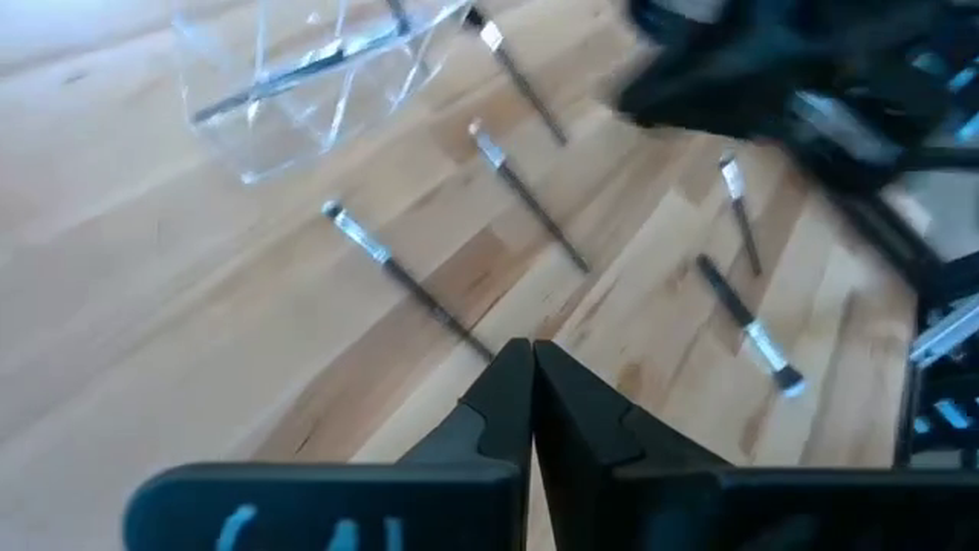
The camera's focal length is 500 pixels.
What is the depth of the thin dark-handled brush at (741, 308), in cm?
42.8
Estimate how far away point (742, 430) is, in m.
0.383
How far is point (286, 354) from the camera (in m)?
0.263
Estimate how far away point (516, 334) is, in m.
0.329
